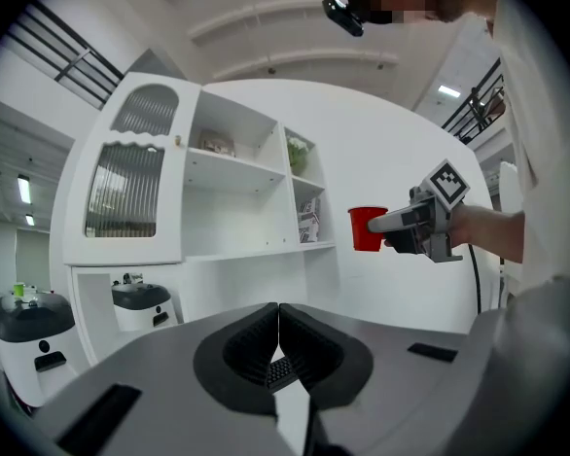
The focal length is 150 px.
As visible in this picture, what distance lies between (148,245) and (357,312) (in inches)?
42.31

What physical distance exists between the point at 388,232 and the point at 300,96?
1.398 meters

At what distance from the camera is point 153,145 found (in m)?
0.280

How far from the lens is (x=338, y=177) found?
2.963 ft

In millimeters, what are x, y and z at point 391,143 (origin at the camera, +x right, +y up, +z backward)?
(669, 527, -742)

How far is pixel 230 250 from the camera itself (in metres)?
0.638

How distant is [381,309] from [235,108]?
1328 millimetres

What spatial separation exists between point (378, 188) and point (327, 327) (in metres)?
0.942

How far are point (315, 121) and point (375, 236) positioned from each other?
1121 millimetres

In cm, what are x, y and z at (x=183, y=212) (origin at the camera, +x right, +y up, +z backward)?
(-41.9, 6.7, -52.7)

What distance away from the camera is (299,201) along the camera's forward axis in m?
0.876

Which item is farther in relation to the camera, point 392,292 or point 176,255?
point 392,292

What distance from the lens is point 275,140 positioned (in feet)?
2.202

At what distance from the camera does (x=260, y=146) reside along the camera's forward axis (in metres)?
0.778

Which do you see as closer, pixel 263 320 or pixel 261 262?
pixel 263 320

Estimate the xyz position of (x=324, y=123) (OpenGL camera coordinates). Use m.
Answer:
(0.299, 0.770, -0.949)

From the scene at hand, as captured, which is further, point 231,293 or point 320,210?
point 231,293

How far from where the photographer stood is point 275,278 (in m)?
0.990

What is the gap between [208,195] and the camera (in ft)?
1.996

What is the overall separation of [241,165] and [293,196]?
0.244m

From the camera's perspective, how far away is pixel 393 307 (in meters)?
0.711

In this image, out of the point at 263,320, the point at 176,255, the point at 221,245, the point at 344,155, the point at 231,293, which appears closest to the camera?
the point at 263,320

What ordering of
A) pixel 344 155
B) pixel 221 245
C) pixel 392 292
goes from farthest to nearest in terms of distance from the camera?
pixel 344 155 > pixel 392 292 > pixel 221 245
